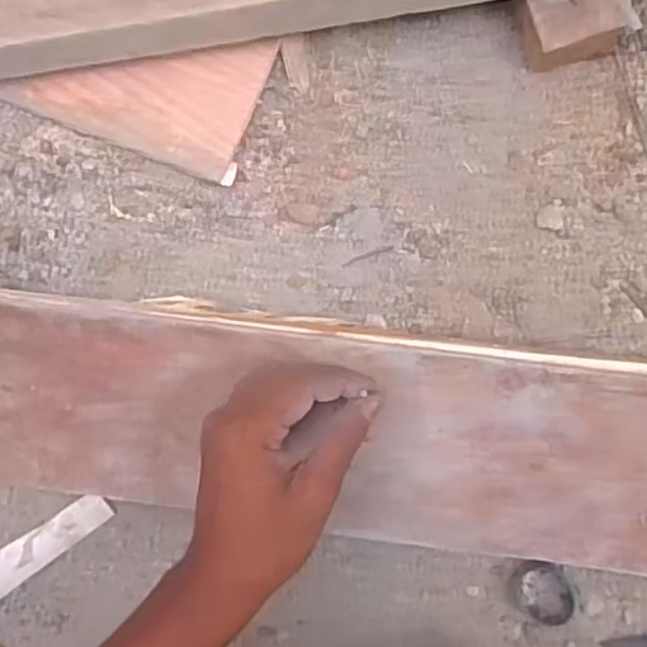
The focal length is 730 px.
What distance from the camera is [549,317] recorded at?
0.49 m

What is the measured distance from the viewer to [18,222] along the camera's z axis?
0.51m

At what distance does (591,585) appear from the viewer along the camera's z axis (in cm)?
48.9

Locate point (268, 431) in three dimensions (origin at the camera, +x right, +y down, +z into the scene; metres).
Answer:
(-0.028, 0.054, 0.374)

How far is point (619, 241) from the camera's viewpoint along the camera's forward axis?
0.49m

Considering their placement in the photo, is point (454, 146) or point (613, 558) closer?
point (613, 558)

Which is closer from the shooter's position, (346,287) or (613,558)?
(613,558)

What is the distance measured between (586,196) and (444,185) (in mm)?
96

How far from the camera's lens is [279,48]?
0.50 metres

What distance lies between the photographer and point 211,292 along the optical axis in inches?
20.04

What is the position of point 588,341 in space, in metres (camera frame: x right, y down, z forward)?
(0.178, 0.011, 0.490)

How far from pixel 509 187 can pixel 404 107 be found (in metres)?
0.09

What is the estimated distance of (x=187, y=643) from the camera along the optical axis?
14.52 inches

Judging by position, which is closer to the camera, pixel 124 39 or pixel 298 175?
pixel 124 39

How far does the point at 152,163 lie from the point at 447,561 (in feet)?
1.12

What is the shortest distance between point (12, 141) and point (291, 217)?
8.25 inches

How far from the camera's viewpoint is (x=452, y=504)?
456 mm

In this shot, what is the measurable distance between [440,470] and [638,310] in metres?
0.17

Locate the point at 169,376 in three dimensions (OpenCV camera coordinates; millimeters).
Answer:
(-98, 33, 463)

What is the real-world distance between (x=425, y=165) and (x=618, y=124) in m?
0.14

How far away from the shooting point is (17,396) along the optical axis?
471mm
